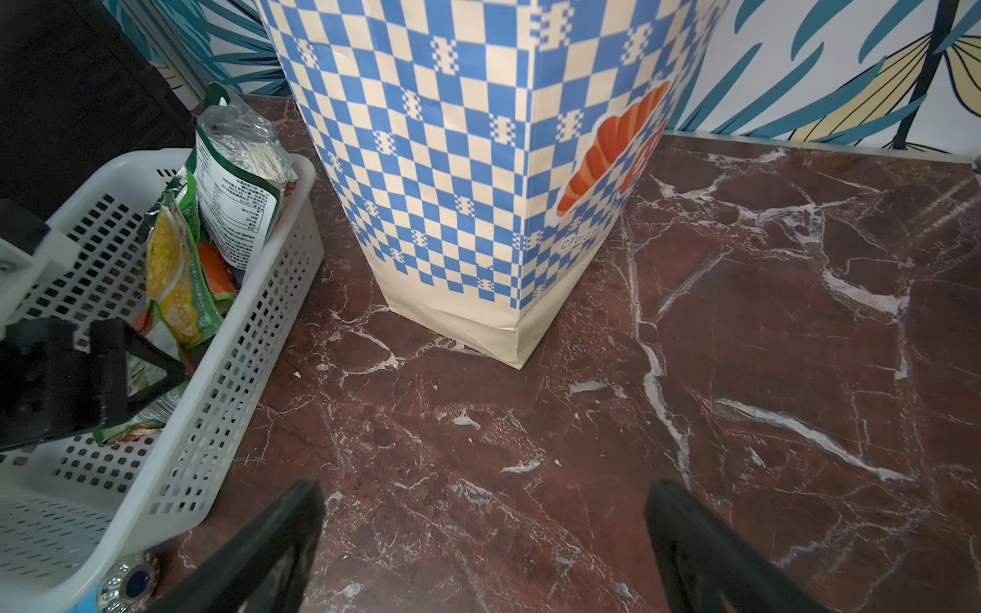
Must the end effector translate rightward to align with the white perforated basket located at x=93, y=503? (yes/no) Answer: No
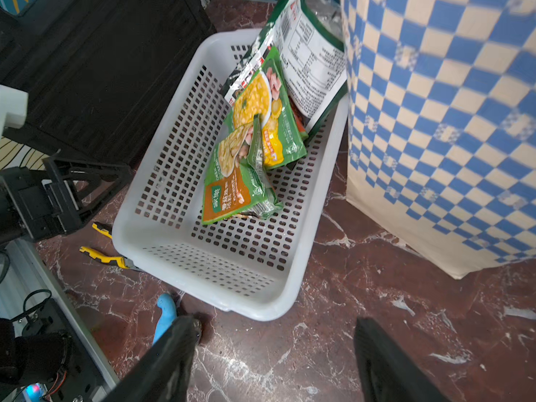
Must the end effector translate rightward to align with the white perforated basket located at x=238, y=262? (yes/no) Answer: No
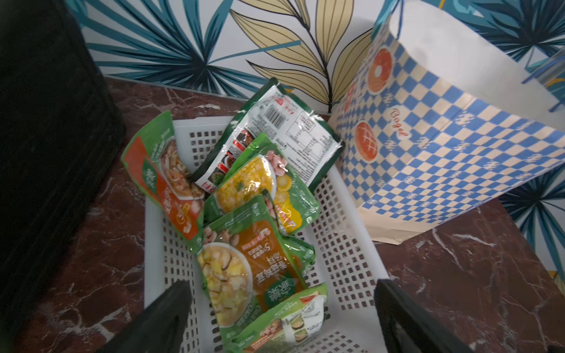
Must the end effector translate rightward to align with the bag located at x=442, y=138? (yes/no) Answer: Yes
